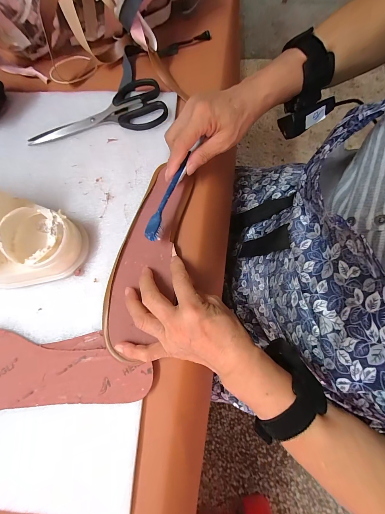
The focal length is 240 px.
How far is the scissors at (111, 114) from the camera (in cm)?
34.9
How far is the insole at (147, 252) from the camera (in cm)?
28.7
